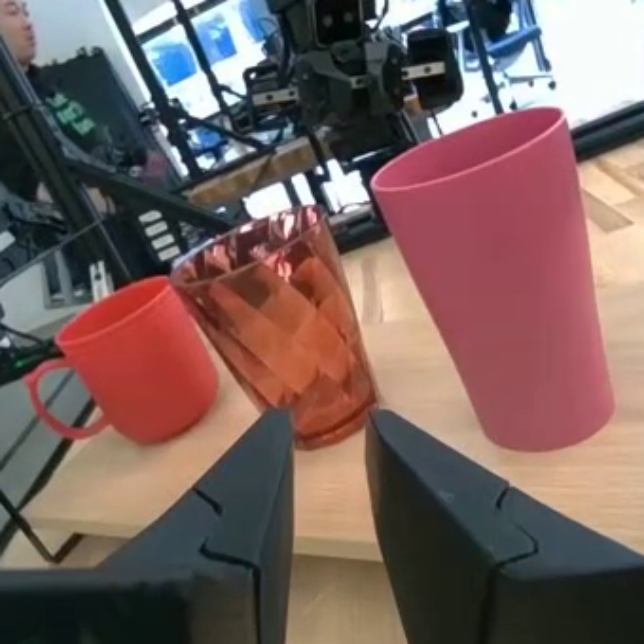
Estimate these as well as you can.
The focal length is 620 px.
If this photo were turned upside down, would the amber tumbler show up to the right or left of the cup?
left
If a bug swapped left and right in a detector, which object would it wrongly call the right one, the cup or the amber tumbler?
the cup
